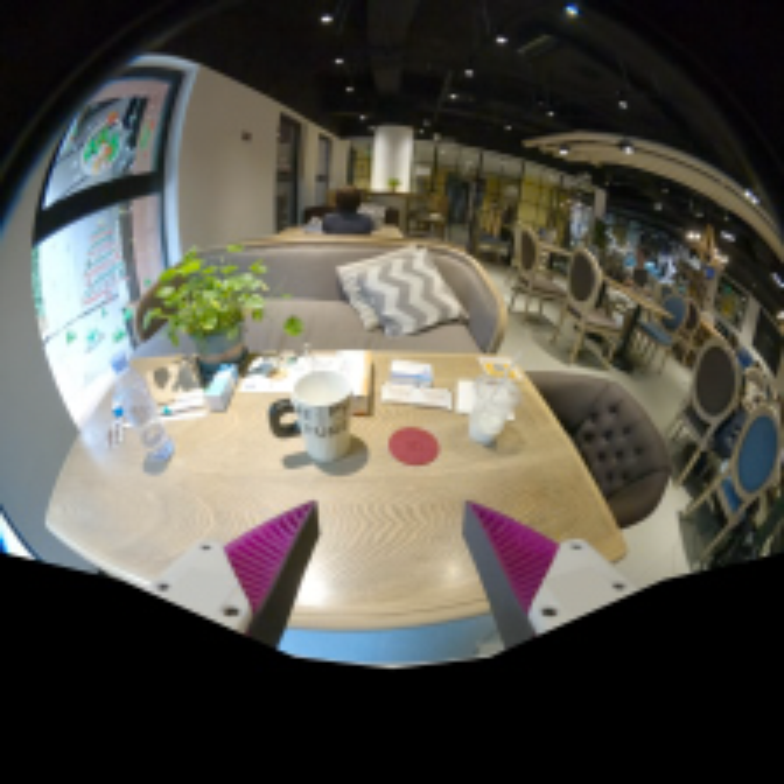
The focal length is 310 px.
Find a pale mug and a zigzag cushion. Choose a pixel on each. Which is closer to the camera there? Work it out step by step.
Pale mug: at (320, 418), depth ≈ 42.4 cm
Zigzag cushion: at (397, 288), depth ≈ 134.8 cm
Compare the depths: 42.4 < 134.8
Closer to the camera: pale mug
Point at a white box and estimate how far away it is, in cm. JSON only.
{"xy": [411, 379], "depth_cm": 68.6}
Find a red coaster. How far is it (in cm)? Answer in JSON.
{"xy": [414, 446], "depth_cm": 54.0}
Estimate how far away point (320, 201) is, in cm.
475.6
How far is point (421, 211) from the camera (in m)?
5.110
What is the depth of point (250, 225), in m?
2.460
